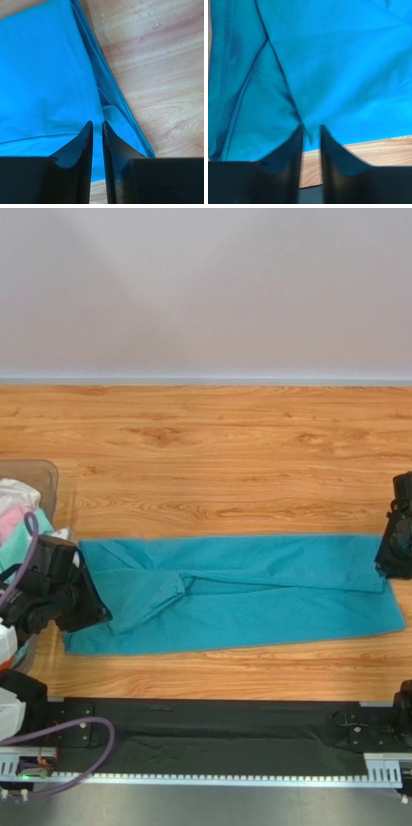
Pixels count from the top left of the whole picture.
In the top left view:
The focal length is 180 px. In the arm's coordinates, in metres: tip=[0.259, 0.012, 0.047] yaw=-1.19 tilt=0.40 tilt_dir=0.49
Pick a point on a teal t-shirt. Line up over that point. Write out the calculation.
Teal t-shirt: at (5, 84)
Spot straight below the gripper: (100, 106)
Offset right in the picture ≈ -0.093 m
Offset up in the picture ≈ 0.019 m
Picture right, in the arm's axes = (cos(yaw), sin(yaw)) = (cos(-1.19), sin(-1.19)) = (0.372, -0.928)
Picture up, in the arm's axes = (-sin(yaw), cos(yaw)) = (0.928, 0.372)
Move = offset right × picture right + offset up × picture up = -0.093 × (0.372, -0.928) + 0.019 × (0.928, 0.372) = (-0.017, 0.093) m
New position = tip + move = (0.259, 0.012) + (-0.017, 0.093) = (0.242, 0.105) m
Distance to move = √((-0.017)² + 0.093²) = 0.095 m
Lined up before moving (within 0.02 m)? 0.095 ≥ 0.02, so no
